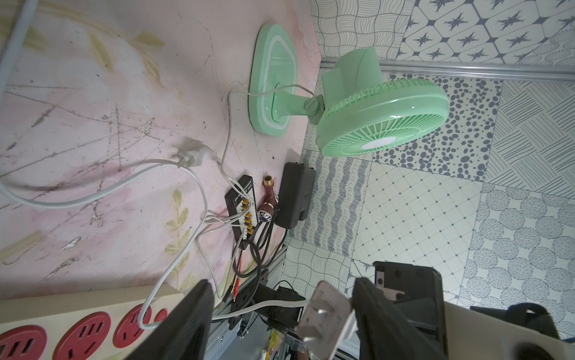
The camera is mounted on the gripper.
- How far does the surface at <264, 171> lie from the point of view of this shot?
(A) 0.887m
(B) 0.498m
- B
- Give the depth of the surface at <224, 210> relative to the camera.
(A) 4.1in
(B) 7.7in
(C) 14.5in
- C
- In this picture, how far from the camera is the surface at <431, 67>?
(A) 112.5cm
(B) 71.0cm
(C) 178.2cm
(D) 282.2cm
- B
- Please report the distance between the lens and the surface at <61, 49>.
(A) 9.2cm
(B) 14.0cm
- B
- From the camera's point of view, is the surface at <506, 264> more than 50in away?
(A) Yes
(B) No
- B
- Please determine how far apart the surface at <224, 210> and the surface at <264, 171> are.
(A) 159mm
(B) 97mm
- A
